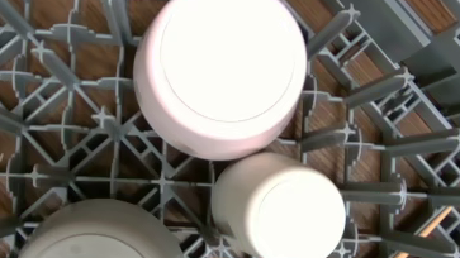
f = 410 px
* **grip width for the small white cup at (278, 202):** 6 cm
